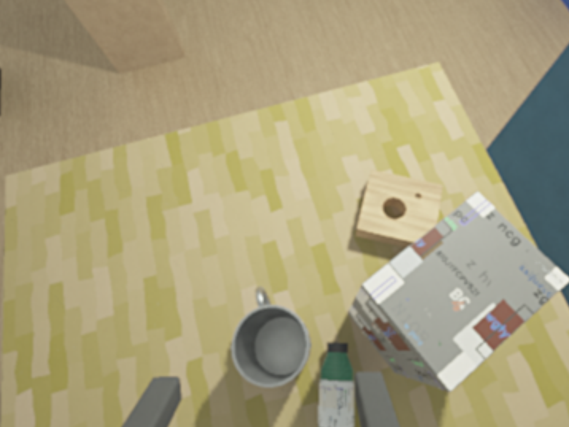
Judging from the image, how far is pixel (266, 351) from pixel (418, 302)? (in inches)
11.8
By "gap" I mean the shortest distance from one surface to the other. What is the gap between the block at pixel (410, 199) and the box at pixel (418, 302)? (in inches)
0.4
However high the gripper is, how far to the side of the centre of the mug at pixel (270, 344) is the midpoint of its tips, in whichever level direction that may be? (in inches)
1.9
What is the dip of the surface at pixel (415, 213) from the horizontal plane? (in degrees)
1
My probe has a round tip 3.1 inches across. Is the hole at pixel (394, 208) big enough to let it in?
No
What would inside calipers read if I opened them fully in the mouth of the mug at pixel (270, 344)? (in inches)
3.3
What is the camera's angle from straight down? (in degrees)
22
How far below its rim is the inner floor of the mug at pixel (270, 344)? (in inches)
4.4
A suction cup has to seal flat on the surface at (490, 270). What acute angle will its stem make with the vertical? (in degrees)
0
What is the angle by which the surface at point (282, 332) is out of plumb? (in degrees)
90
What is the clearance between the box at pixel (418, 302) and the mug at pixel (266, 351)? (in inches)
2.4
